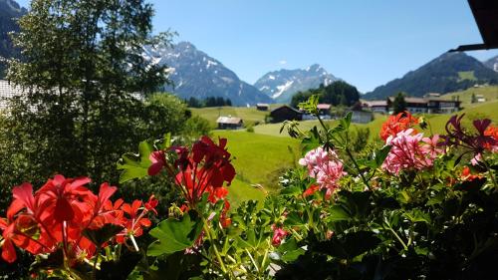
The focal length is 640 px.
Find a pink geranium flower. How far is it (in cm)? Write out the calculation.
Pixel: (411, 151)
Endpoints: (383, 161), (437, 145)
Size in the image = √((437 − 383)² + (161 − 145)²) = 56 px
True size ≈ 9.0 cm
Depth = focal length × true size / size in the image = 640 × 9.0 / 56 = 102.9 cm
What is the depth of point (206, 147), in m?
1.023
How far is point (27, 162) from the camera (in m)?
1.225
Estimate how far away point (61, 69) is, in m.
1.238
